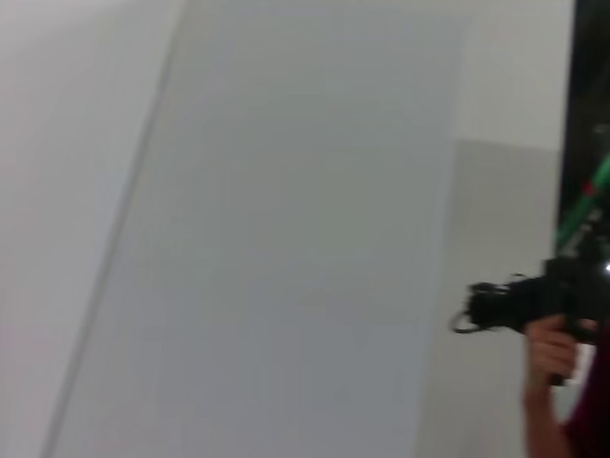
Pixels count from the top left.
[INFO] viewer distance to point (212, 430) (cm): 81.2
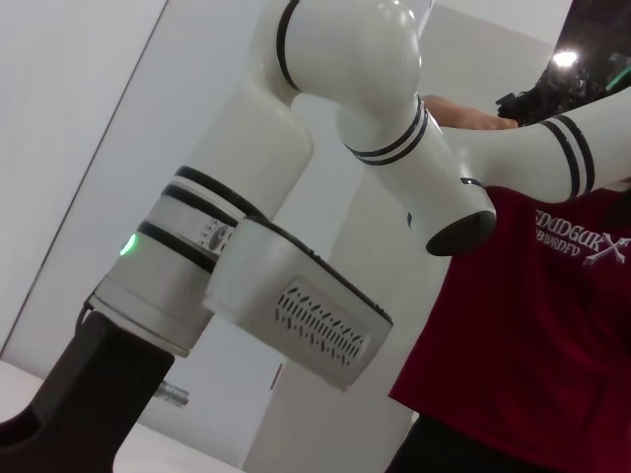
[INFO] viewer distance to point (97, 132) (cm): 91.5
